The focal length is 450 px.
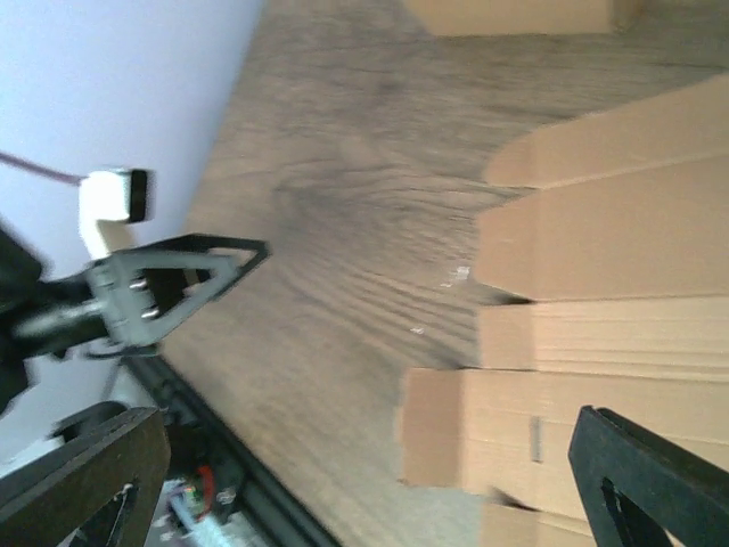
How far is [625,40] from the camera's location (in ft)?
1.06

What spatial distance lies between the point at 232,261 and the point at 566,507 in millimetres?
275

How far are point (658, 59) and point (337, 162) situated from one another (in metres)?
0.30

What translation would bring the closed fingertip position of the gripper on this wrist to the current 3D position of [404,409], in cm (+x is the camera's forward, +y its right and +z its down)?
(28.0, 3.4, 8.1)

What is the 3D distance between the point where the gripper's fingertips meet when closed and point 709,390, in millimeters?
254

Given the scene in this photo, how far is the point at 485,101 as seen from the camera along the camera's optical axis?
15.35 inches

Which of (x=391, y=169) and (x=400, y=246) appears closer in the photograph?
(x=400, y=246)

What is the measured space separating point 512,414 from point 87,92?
678mm

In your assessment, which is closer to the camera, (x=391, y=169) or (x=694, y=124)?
(x=694, y=124)

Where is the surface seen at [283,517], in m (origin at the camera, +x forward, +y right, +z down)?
(0.439, -0.079, 0.243)

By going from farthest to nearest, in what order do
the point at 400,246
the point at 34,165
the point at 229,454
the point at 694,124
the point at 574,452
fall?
the point at 34,165 → the point at 229,454 → the point at 400,246 → the point at 694,124 → the point at 574,452

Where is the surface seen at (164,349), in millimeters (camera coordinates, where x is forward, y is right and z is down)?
(660, -295, 113)

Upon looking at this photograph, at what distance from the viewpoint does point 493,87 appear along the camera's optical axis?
388 mm

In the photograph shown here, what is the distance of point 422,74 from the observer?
1.456ft

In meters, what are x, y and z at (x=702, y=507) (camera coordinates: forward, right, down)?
(0.064, 0.050, 0.034)

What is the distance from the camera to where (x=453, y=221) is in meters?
0.39

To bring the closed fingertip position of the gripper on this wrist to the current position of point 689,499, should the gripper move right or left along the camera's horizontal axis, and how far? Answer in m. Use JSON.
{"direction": "right", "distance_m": 0.048}

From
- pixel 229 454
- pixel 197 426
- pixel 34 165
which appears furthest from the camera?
pixel 34 165

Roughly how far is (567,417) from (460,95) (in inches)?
11.36

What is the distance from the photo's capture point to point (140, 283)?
29.9cm

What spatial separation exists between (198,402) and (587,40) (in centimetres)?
56.6

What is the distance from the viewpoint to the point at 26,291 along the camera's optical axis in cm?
32.4

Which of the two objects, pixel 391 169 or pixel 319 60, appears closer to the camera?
pixel 391 169

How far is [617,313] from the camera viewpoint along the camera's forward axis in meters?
0.29

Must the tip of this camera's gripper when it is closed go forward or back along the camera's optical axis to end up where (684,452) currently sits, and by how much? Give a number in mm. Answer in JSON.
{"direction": "back", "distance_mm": 23}

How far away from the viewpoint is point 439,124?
41.7 cm

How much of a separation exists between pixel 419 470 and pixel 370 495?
0.06 meters
